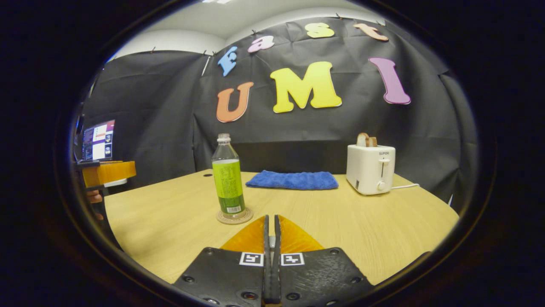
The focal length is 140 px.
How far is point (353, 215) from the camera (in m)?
0.25
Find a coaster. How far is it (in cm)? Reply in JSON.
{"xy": [234, 216], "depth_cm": 26.0}
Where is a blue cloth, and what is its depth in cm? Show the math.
Position in the image: (293, 180)
Opposite edges: (251, 179), (337, 181)
Size in the image = √((337 - 251)² + (181 - 179)²) = 86 px
Physical size ≈ 33.7 cm
Depth = focal length · physical size / size in the image = 140 · 33.7 / 86 = 54.9 cm
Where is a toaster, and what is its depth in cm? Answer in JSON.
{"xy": [371, 169], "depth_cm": 31.5}
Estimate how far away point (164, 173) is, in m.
0.82
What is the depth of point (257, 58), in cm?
72.2
